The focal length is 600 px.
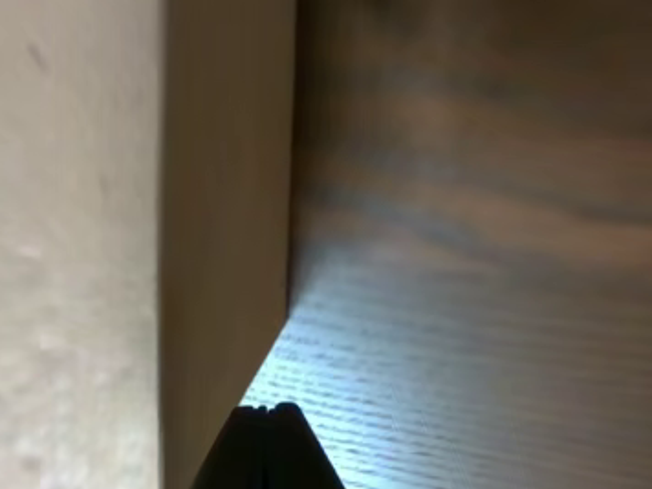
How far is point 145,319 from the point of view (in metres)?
0.09

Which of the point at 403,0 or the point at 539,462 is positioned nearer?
the point at 403,0

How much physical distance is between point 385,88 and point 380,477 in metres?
0.13

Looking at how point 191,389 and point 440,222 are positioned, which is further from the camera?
point 440,222

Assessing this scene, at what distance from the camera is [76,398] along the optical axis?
0.10 m

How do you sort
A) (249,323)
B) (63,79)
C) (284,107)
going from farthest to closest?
1. (284,107)
2. (249,323)
3. (63,79)

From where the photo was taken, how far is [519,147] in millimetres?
176

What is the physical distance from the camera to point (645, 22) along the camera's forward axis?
0.16 metres

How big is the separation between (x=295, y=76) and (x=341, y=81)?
0.046ft

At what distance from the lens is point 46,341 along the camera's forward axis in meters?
0.10

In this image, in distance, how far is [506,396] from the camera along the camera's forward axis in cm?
19.4

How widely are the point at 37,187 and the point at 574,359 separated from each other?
16.1 centimetres

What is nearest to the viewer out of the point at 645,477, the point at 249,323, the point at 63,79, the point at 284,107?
the point at 63,79

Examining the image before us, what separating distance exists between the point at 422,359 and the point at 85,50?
144mm

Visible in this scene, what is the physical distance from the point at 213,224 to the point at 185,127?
0.075ft

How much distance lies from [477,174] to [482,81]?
0.03 meters

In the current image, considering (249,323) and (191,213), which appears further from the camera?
(249,323)

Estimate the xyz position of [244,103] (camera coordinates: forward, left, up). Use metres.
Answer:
(0.129, 0.018, 0.031)

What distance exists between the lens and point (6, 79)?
8.6 centimetres

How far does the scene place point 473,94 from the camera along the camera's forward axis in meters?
0.17

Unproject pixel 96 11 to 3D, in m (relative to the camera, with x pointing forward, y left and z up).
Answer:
(0.084, 0.034, 0.034)

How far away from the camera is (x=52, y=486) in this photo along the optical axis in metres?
0.10

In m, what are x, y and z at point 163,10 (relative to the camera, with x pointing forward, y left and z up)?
(0.084, 0.024, 0.034)
